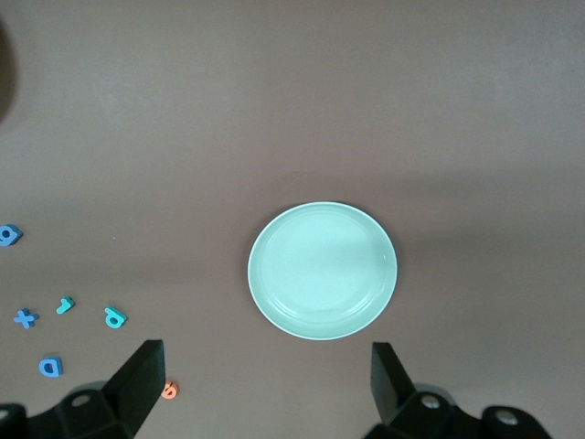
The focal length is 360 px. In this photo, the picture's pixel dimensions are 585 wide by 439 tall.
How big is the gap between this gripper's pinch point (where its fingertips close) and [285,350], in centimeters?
38.9

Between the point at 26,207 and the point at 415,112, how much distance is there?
528mm

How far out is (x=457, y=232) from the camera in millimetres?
478

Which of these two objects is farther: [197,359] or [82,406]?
[197,359]

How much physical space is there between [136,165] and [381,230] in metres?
0.330

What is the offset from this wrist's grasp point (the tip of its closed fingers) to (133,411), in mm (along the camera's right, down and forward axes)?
(-45, 6, -43)

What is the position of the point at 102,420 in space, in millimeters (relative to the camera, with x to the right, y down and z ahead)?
(-54, 56, 98)

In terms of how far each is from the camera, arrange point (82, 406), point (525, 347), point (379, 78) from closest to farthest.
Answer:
1. point (82, 406)
2. point (379, 78)
3. point (525, 347)

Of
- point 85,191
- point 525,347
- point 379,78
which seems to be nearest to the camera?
point 379,78

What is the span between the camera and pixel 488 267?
49.0cm

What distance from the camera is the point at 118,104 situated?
44.1cm

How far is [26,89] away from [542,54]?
0.632 metres

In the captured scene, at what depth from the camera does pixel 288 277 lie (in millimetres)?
493

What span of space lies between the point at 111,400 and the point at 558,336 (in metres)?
0.612

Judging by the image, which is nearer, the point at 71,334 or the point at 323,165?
the point at 323,165

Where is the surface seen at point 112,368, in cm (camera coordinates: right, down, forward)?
(-28.1, 22.7, 54.1)

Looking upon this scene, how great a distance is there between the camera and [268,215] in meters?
0.475

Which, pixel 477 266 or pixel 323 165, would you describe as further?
pixel 477 266

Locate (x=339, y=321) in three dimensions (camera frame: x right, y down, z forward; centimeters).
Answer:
(6.3, 14.2, 50.1)

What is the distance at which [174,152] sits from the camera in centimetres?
45.5

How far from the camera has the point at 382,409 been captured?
12.9cm

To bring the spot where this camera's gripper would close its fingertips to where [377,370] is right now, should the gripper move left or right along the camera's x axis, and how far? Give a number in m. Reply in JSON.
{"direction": "right", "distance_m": 0.044}

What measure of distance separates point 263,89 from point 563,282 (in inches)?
19.28

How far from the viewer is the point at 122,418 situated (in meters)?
0.115

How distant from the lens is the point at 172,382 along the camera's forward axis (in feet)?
1.790

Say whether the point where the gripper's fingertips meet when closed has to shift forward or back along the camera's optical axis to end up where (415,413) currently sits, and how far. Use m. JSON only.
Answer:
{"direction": "back", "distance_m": 0.064}
